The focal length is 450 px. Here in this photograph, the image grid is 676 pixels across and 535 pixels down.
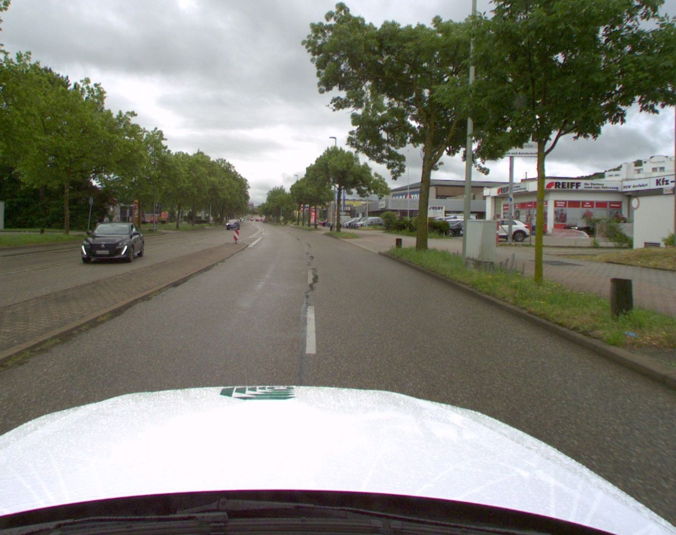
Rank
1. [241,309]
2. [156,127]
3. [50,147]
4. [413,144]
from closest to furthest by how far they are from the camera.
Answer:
[241,309], [413,144], [50,147], [156,127]

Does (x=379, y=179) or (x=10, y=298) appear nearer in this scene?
(x=10, y=298)

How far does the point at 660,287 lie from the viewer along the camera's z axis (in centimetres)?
1111

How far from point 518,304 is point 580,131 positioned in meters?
3.71

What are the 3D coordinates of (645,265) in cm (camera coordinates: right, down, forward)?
(887, -18, 1557)

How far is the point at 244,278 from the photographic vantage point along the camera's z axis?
11545 mm

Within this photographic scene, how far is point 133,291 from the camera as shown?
8.50m

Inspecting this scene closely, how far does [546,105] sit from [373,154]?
1297 centimetres

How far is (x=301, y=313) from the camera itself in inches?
291

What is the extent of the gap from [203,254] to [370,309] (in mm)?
11132

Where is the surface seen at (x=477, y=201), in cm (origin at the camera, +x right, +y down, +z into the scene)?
(1863, -928, 6713)

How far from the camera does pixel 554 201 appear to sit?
4233 centimetres

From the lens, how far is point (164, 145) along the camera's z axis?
43478mm

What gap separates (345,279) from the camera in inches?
460

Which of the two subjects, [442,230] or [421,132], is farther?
[442,230]

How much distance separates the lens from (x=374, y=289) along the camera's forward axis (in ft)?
33.5

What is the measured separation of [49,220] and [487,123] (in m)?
45.8

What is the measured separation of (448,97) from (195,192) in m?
51.1

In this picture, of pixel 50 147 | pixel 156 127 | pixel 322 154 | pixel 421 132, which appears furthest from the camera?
pixel 156 127

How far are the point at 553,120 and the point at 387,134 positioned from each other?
38.1 feet

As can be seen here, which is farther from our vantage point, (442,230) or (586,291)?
(442,230)

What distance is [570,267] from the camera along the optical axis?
49.3 feet

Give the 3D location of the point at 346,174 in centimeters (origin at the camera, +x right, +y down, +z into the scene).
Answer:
(48, -850, 4201)
